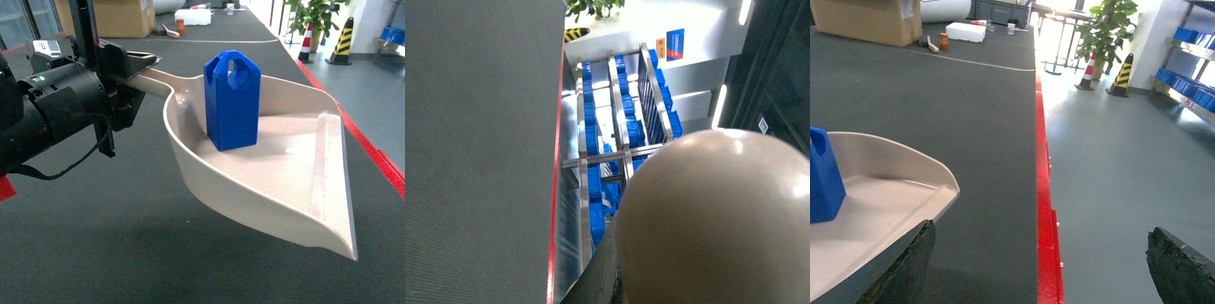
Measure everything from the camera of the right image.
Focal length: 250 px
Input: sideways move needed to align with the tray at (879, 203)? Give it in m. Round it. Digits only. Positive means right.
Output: -0.17
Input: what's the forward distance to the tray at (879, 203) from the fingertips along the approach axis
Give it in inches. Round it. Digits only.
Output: 6
